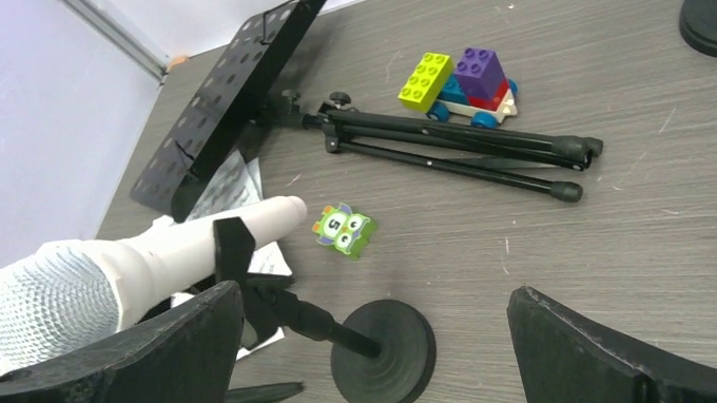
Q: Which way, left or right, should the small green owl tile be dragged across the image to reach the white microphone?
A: left
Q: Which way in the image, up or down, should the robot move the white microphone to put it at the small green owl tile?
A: up
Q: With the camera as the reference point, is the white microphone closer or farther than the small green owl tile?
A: closer
